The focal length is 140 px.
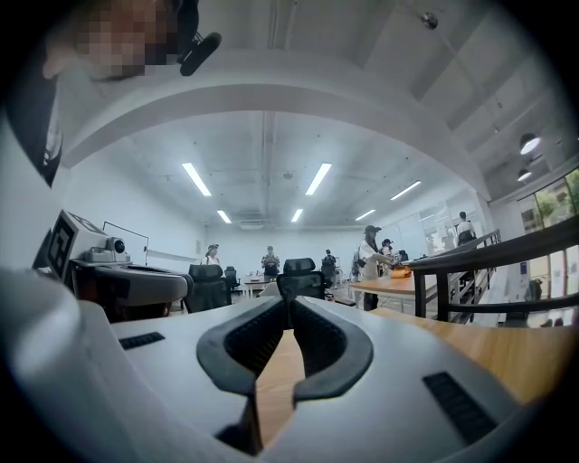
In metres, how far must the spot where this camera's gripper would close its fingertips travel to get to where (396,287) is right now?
1.499

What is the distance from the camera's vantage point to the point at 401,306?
5.582ft

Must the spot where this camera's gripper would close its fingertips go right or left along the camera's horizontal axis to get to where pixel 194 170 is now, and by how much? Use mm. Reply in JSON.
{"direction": "left", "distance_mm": 1845}

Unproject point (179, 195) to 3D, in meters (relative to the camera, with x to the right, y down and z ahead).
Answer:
(-3.691, -1.160, 3.789)

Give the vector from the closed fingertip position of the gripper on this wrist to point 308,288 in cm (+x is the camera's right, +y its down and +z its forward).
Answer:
(20.5, 58.4, 130.4)

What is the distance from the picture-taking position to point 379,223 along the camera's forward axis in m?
6.096

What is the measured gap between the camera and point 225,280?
1365mm

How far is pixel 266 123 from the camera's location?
2.136 m

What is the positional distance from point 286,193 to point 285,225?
161.8cm

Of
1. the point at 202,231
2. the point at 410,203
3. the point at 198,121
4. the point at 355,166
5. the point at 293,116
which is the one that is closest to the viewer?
the point at 198,121

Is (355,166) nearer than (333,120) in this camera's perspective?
No

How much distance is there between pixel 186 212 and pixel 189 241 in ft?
3.845

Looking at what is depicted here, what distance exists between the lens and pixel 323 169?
8.562 feet

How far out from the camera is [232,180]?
11.978 feet

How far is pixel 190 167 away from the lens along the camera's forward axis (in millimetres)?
2116

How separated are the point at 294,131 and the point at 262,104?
2183 millimetres

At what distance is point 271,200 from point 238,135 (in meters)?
3.072

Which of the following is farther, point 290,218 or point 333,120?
point 290,218

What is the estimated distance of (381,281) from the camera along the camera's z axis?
1.464 m

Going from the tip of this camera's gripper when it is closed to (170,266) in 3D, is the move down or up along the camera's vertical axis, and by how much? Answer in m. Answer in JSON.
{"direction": "down", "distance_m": 1.113}

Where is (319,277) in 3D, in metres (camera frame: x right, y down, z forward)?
(0.338, 0.528, 1.475)

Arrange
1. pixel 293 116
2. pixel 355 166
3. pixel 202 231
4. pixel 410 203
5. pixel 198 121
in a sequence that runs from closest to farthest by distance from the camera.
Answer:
1. pixel 198 121
2. pixel 293 116
3. pixel 355 166
4. pixel 410 203
5. pixel 202 231

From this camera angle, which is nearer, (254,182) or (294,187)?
(254,182)

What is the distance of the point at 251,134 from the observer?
7.721 feet

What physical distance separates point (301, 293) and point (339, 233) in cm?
536.0

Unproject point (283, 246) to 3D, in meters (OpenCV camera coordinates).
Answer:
(-0.271, 0.712, 5.990)

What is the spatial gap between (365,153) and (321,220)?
140.12 inches
